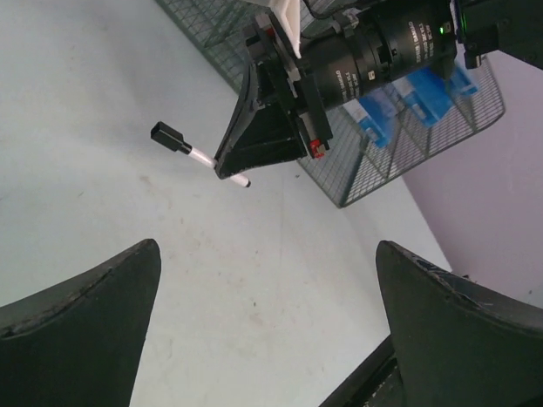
<question>From where this photo was taken, how far away is point (505,259)? A rough figure will do.</question>
<answer>0.75 m</answer>
<question>Of the two, point (504,344) and point (350,213), which one is farther back?</question>
<answer>point (350,213)</answer>
<question>Which is closer: point (363,71), point (491,297)?</question>
<answer>point (491,297)</answer>
<question>Say the depth of point (153,78). A rough figure will do.</question>
<answer>0.42 m</answer>
